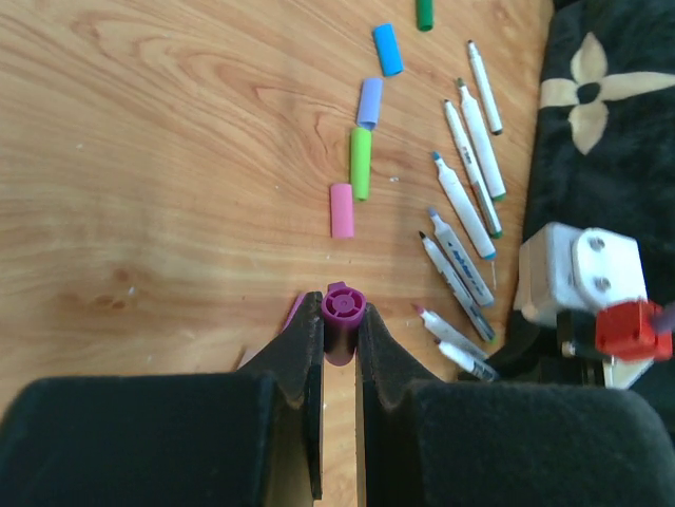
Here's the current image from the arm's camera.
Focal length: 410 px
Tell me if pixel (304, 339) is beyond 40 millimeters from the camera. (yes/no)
yes
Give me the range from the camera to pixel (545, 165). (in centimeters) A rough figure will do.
43
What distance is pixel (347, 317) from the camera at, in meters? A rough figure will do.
0.12
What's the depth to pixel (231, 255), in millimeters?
192
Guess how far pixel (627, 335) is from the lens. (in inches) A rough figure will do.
6
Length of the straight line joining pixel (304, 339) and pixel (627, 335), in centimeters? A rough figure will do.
13
